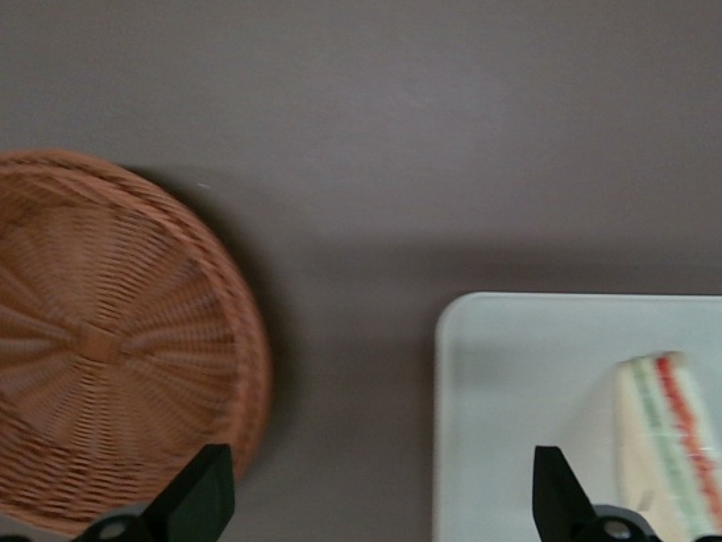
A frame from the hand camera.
Q1. Please say if the tray near (527,347) is on the left or right of the tool.
A1. right

Q2. Guess how far the basket near (104,347) is from the lens.
A2. about 406 mm

Q3. I need the distance from the fingertips to the sandwich near (672,446).
A3. about 270 mm

Q4. By how much should the gripper move forward to bring its tips level with the tray near (527,347)?
A4. about 235 mm

